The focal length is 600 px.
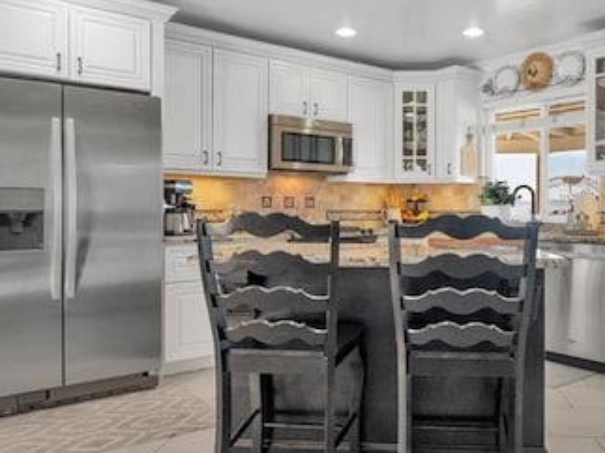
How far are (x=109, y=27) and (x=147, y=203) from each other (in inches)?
43.1

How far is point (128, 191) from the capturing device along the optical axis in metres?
3.90

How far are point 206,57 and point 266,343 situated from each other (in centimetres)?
306

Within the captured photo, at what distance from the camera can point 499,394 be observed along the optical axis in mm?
2371

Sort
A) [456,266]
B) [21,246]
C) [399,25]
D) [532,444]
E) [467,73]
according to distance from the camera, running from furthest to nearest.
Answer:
1. [467,73]
2. [399,25]
3. [21,246]
4. [532,444]
5. [456,266]

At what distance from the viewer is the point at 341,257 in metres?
2.39

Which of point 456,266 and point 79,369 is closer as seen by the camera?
point 456,266

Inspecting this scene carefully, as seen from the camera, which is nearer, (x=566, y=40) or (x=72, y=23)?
(x=72, y=23)

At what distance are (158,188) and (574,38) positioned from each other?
3.40m

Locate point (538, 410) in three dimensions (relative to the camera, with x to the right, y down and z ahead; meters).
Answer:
(1.02, 0.80, 2.49)

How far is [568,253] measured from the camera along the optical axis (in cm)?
418

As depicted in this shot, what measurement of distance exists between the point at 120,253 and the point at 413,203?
3077 mm

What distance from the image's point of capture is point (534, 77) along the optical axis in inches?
196

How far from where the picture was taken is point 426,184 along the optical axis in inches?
238

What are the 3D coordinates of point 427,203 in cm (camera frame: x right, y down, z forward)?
(130, -24, 608)

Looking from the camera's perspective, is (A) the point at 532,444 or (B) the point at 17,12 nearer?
(A) the point at 532,444

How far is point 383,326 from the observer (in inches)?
103

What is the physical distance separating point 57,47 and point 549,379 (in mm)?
3733

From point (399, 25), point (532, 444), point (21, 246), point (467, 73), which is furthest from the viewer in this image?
point (467, 73)

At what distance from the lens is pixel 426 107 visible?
5689 mm

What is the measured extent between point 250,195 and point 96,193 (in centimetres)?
166

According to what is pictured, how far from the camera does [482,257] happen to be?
6.43 ft

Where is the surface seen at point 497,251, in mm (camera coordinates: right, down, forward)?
(853, 110, 2548)
